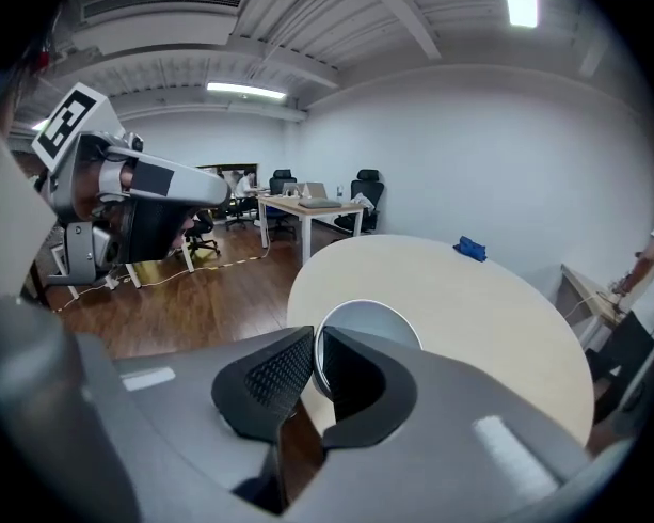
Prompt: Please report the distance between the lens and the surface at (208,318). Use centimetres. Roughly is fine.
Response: 91 centimetres.

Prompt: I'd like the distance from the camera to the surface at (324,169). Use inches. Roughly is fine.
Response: 90 inches.

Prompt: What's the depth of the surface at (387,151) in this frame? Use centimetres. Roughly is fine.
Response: 150 centimetres.

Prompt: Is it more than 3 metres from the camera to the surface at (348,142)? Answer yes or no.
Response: No.

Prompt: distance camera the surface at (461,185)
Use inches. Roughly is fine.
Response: 43 inches.

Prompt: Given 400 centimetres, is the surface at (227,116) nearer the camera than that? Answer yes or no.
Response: Yes.

